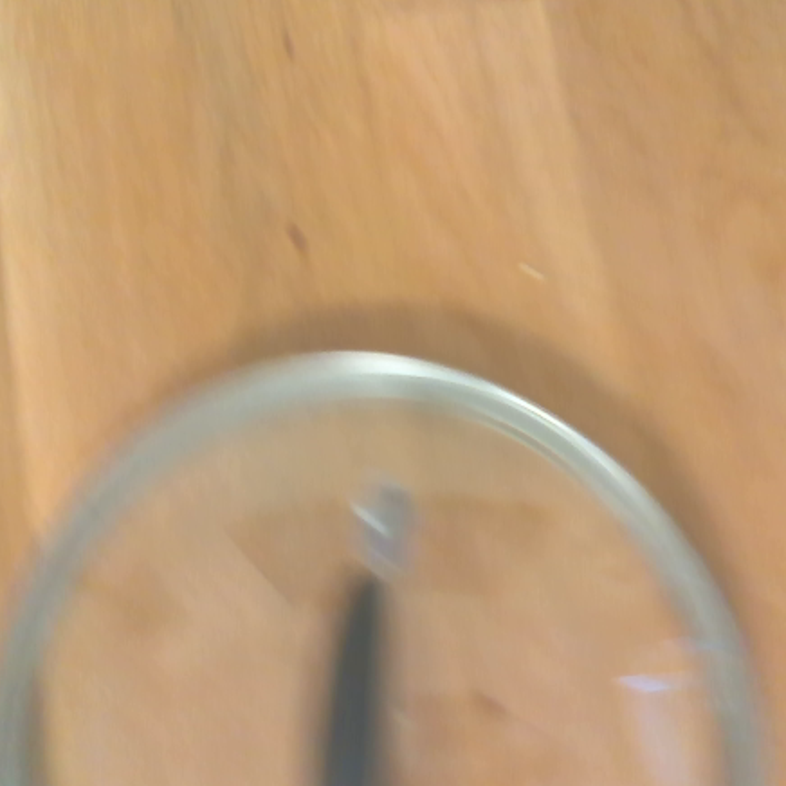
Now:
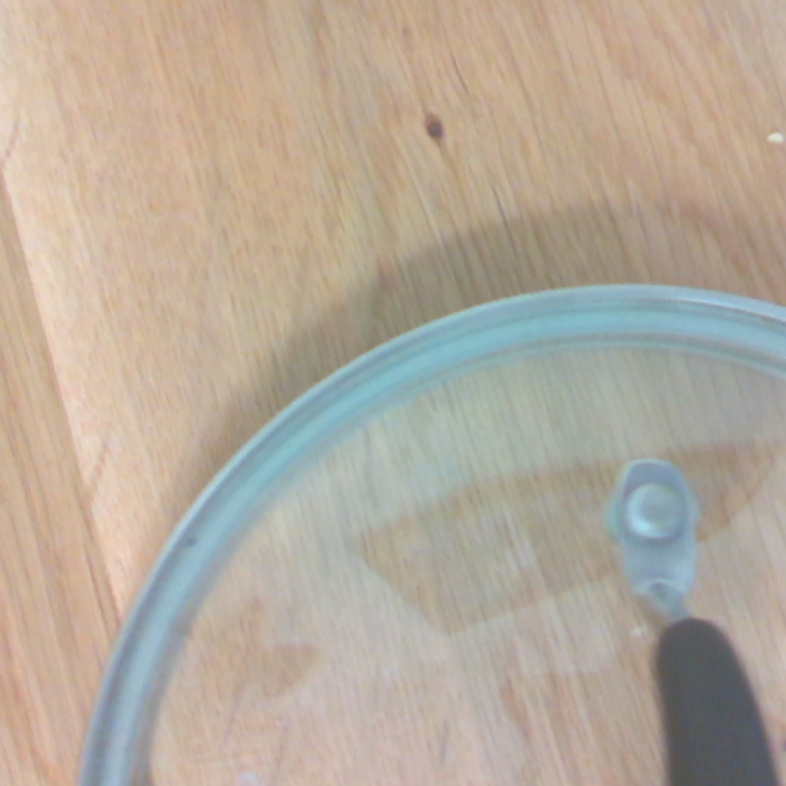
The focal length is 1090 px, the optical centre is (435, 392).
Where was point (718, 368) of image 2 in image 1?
[468, 427]
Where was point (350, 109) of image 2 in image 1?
[241, 219]
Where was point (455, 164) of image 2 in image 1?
[307, 265]
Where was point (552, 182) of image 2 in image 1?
[373, 285]
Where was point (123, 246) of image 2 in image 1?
[72, 295]
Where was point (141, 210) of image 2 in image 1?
[88, 272]
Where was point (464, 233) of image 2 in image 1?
[306, 313]
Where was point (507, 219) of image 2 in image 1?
[338, 306]
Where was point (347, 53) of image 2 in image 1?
[245, 180]
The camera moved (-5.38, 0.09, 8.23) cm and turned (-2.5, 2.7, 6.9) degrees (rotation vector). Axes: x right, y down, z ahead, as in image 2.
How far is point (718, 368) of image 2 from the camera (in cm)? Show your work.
Match in image 1: (468, 427)
Lens distortion: small
Corrected for the turn = (468, 427) rotated by (2.5, -2.7, -6.9) degrees = (418, 378)
Disparity in x = 418 - 718 = -300 px
Pixels from centre = 418 - 435 = -17 px
Depth = (focal length * move right - pixels from centre * move ahead) / disparity = (1090 * (-5.38) - (-17) * 8.23) / (-300) = (-5864.2 - (-139.91)) / (-300) = -5724.29 / (-300) = 19.1 cm
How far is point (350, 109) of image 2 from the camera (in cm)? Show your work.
Match in image 1: (241, 219)
Lens distortion: small
Corrected for the turn = (241, 219) rotated by (2.5, -2.7, -6.9) degrees = (163, 196)
Disparity in x = 163 - 350 = -187 px
Pixels from centre = 163 - 435 = -272 px
Depth = (focal length * move right - pixels from centre * move ahead) / disparity = (1090 * (-5.38) - (-272) * 8.23) / (-187) = (-5864.2 - (-2238.56)) / (-187) = -3625.64 / (-187) = 19.4 cm
